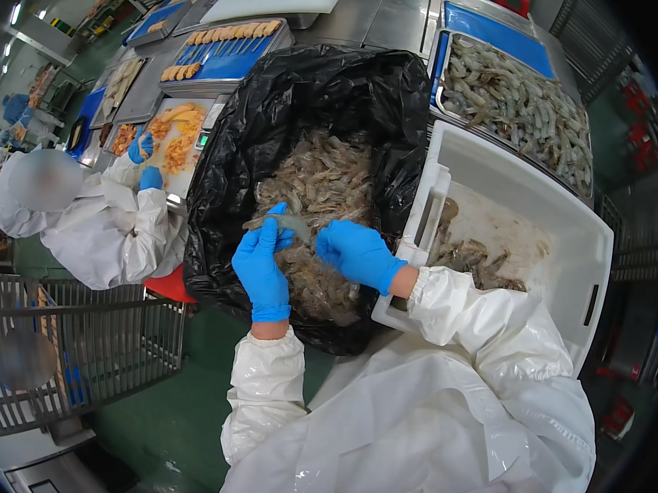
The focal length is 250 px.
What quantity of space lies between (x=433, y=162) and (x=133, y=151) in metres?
0.895

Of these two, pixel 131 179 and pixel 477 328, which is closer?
pixel 477 328

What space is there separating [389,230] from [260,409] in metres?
0.349

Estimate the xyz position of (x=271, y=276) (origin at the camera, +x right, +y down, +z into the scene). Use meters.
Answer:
(-0.072, 0.038, 0.313)

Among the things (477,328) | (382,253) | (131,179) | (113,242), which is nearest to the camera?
(477,328)

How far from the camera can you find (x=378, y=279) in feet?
1.108

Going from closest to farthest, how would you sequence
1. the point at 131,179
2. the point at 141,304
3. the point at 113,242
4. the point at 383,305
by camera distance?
the point at 383,305
the point at 113,242
the point at 131,179
the point at 141,304

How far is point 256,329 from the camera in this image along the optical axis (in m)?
0.314

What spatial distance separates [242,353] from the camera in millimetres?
305

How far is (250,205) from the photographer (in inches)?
22.29

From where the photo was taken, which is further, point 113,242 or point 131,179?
point 131,179

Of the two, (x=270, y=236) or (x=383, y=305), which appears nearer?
(x=270, y=236)

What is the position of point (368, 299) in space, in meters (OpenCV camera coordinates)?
(0.069, 0.090, 0.421)

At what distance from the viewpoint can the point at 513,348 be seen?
0.726 feet

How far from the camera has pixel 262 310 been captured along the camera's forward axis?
1.011ft

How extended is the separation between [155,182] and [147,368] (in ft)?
3.503

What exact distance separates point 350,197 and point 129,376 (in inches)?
53.24

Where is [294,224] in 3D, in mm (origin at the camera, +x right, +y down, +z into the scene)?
(-47, -31, 346)

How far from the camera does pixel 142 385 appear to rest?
0.960 meters

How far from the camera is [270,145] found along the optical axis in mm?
533

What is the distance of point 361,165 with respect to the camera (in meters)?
0.531

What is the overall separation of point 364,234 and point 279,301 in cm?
15.7

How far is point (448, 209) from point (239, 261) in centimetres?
50.9
